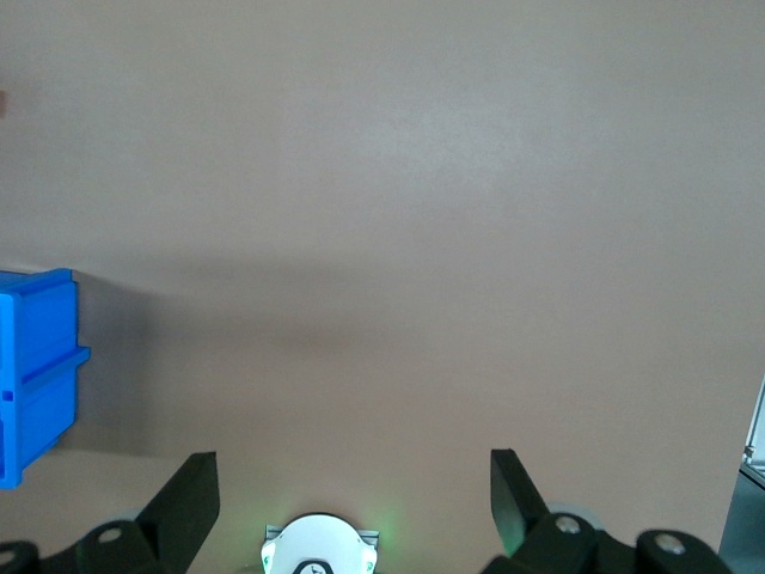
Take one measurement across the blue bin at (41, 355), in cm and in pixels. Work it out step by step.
Actual size ≈ 24.2 cm
Edge pixels: (44, 273), (44, 451)
Size in pixels = 451 - 273 = 178 px
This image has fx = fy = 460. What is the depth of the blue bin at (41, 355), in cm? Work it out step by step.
Depth = focal length × actual size / size in pixels = 460 × 24.2 / 178 = 62.5 cm
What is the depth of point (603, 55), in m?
0.611
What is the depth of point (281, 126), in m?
0.624
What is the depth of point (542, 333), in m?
0.691
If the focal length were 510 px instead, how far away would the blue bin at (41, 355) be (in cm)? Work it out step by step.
Depth = focal length × actual size / size in pixels = 510 × 24.2 / 178 = 69.3 cm
